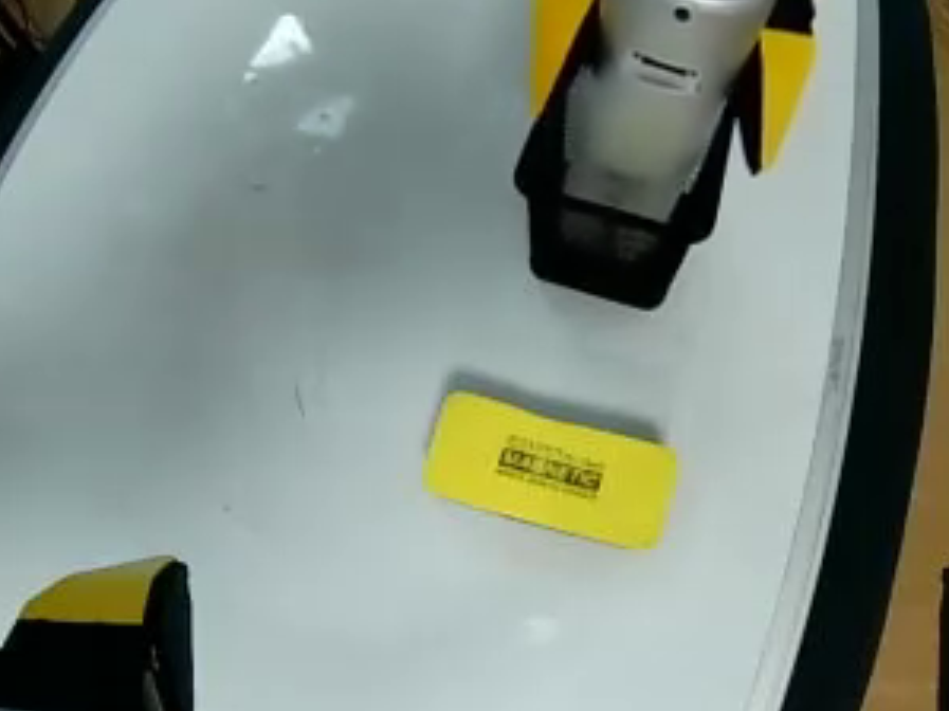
When rendering a z-buffer whose values increase with distance from the camera, which has the smaller value, the eraser or the probe? the probe
For the eraser and the probe to be equally far from the camera by moving only the eraser, should the eraser go away from the camera or toward the camera? toward the camera
